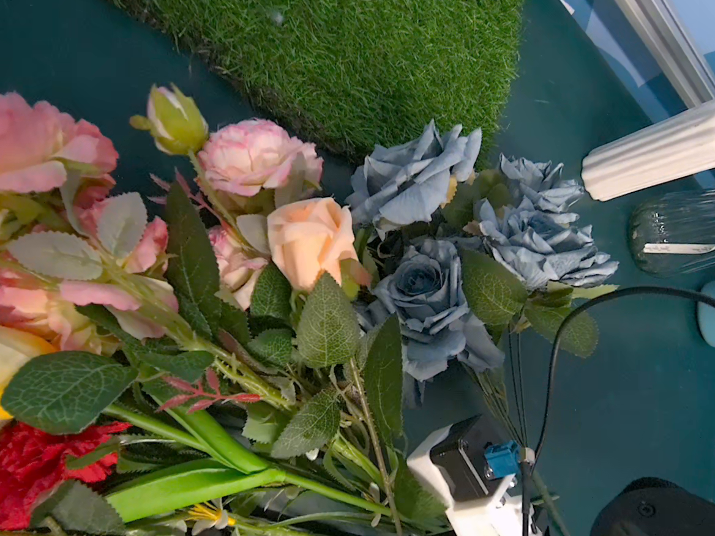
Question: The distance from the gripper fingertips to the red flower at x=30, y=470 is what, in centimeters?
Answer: Approx. 16.9 centimeters

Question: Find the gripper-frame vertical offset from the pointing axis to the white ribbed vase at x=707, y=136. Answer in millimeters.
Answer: 42 millimeters up

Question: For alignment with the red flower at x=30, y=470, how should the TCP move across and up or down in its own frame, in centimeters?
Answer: 15.4 centimeters left, 4.2 centimeters down

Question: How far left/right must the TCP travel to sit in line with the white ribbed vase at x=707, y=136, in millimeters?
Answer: 270 millimeters right

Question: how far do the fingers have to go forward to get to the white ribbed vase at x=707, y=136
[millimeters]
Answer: Approx. 340 millimeters

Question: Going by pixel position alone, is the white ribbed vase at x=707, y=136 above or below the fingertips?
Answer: Above

